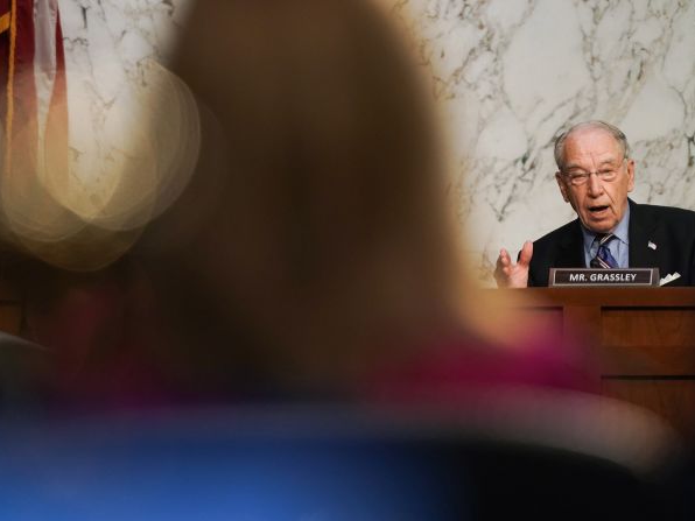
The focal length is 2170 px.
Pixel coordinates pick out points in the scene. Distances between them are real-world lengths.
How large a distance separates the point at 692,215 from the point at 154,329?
255 inches

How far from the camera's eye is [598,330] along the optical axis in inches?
252

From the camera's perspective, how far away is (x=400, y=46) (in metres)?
1.29

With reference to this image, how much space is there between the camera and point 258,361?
120cm

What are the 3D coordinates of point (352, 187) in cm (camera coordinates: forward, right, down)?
(126, 0, -4)

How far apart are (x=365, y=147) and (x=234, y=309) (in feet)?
0.41

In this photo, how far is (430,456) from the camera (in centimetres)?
103

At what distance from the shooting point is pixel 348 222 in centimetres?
126

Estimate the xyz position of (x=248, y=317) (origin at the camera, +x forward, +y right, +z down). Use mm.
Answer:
(1236, -56, 33)

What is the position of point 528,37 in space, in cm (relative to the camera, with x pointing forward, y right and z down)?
(1024, 86, -105)

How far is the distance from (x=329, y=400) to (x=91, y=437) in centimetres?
13

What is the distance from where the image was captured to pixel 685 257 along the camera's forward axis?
7.55 meters

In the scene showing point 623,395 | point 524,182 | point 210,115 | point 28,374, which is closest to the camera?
point 210,115

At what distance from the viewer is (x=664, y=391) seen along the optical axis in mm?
6129

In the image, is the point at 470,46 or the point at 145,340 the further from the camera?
the point at 470,46

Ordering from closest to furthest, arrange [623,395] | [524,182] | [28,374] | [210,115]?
[210,115] → [28,374] → [623,395] → [524,182]

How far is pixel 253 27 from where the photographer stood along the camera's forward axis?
1.25 meters

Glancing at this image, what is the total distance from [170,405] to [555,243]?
22.5 feet

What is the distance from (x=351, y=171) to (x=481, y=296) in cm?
25

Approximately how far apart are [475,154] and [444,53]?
498 millimetres

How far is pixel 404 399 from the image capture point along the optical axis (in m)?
1.09

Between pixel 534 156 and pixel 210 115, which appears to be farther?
pixel 534 156

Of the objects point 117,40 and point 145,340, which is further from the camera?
point 117,40
